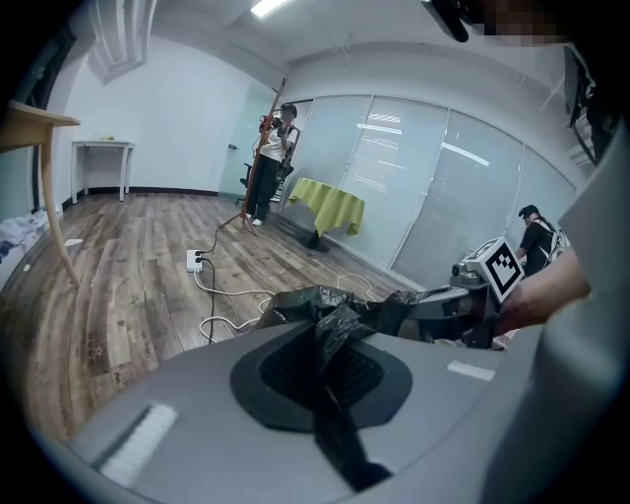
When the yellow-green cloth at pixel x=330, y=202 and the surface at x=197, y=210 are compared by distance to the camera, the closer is the yellow-green cloth at pixel x=330, y=202.
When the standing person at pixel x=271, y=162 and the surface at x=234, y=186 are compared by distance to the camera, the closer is the standing person at pixel x=271, y=162.
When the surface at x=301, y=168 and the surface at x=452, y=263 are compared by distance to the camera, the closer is the surface at x=452, y=263.
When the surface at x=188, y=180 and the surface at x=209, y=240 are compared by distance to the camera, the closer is the surface at x=209, y=240.
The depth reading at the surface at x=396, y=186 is 1.68 meters.
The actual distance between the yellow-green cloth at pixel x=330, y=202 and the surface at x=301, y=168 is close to 1.56 meters.
